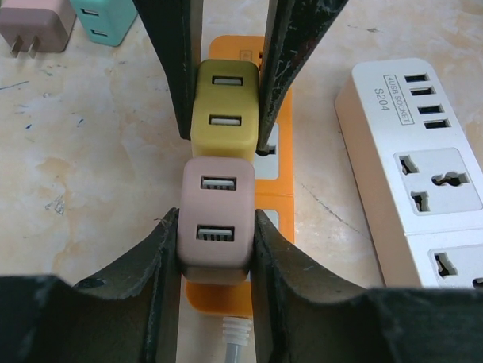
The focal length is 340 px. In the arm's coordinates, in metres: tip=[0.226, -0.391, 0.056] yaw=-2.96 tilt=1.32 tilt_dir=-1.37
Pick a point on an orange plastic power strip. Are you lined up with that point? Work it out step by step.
Orange plastic power strip: pixel (221, 300)
Where the gripper would land if lowered vertically: (216, 218)
Gap right in the image ≈ 0.000 m
Gap up in the image ≈ -0.032 m
Image right, in the arm's axes = (cos(yaw), sin(yaw)) = (cos(-2.96), sin(-2.96)) = (-0.984, -0.181)
Image up, in the arm's axes = (-sin(yaw), cos(yaw)) = (0.181, -0.984)
Move = gap right * image right + gap up * image up = 0.000 * (-0.984, -0.181) + (-0.032) * (0.181, -0.984) = (-0.006, 0.031) m
New position = tip + move = (0.226, -0.391) + (-0.006, 0.031) = (0.220, -0.360) m
Distance to move = sqrt((-0.006)^2 + 0.031^2) = 0.032 m
Lined up (within 0.02 m)? 0.032 >= 0.02, so no
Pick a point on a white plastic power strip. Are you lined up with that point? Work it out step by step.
White plastic power strip: pixel (445, 245)
Where the gripper would land if lowered vertically: (216, 218)
Gap right in the image ≈ 0.102 m
Gap up in the image ≈ -0.010 m
Image right, in the arm's axes = (cos(yaw), sin(yaw)) = (cos(-2.96), sin(-2.96)) = (-0.984, -0.181)
Image up, in the arm's axes = (-sin(yaw), cos(yaw)) = (0.181, -0.984)
Move = gap right * image right + gap up * image up = 0.102 * (-0.984, -0.181) + (-0.010) * (0.181, -0.984) = (-0.102, -0.009) m
New position = tip + move = (0.226, -0.391) + (-0.102, -0.009) = (0.124, -0.400) m
Distance to move = sqrt((-0.102)^2 + (-0.009)^2) = 0.102 m
Lined up (within 0.02 m)? 0.102 >= 0.02, so no
